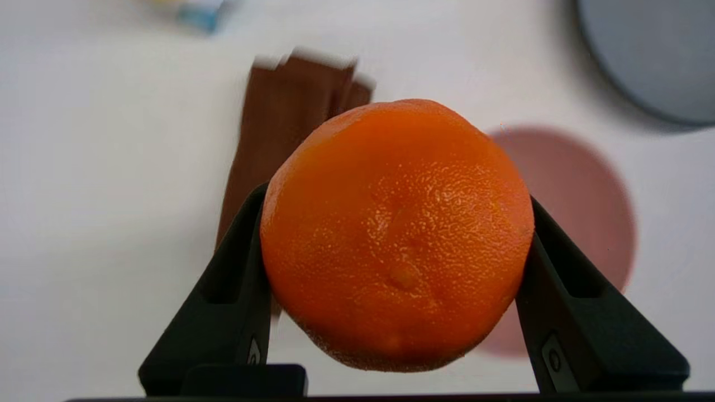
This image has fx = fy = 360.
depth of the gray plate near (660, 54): 29 centimetres
